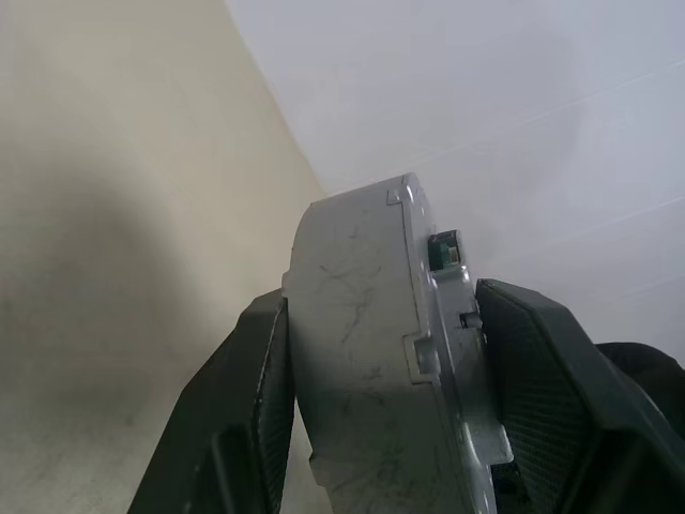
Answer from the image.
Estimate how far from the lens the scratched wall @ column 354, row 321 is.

It's 8.0 centimeters away.

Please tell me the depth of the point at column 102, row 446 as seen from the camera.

Looks like 11.9 centimeters.

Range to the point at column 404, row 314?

7.7 centimeters or so.

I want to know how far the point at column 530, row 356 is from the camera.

Looks like 7.0 centimeters.

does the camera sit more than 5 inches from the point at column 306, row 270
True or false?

false

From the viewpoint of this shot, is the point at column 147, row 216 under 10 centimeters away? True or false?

false

